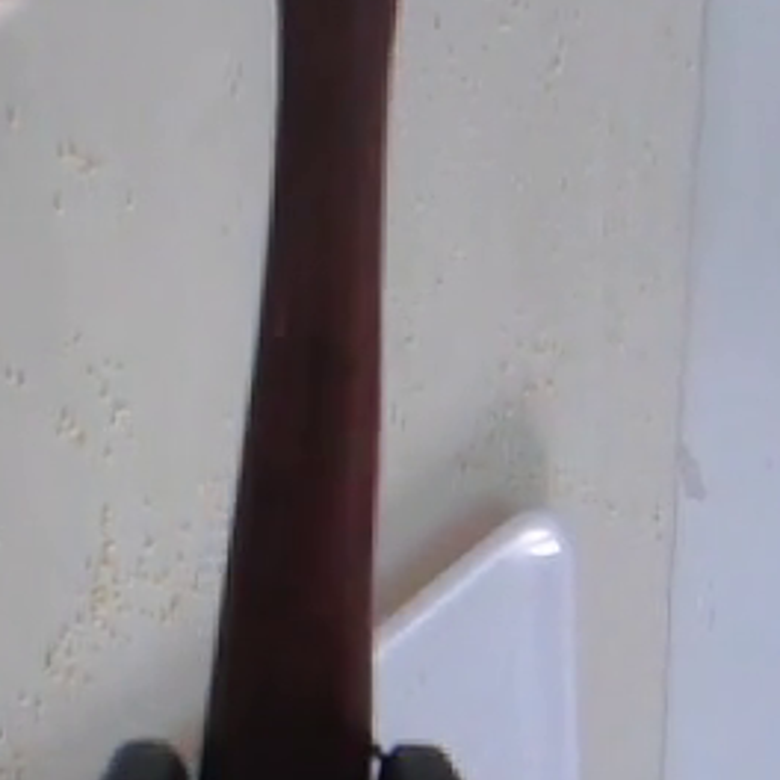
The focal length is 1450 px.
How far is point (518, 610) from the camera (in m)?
0.472
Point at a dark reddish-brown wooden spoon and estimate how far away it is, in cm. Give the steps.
Location: (288, 701)
Opposite edges: (239, 486), (375, 495)
Size in pixels = sqrt((375 - 239)**2 + (495 - 486)**2) = 136 px
Physical size ~ 1.1 cm
Depth = focal length * physical size / size in pixels = 1450 * 1.1 / 136 = 11.7 cm
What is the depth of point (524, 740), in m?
0.499
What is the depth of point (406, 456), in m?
0.406
